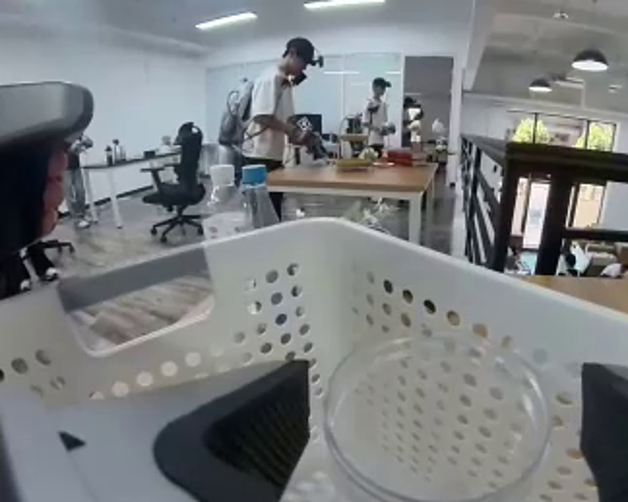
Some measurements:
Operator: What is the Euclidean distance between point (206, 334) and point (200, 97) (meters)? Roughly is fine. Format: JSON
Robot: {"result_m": 7.95}
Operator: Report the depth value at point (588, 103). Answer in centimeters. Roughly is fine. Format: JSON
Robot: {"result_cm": 384}
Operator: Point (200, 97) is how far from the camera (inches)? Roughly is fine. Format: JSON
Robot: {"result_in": 267}
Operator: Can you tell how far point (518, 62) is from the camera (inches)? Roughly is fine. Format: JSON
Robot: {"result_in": 175}
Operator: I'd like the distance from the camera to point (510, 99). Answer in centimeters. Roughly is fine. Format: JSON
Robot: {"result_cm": 495}
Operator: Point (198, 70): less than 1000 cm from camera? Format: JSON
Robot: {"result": true}
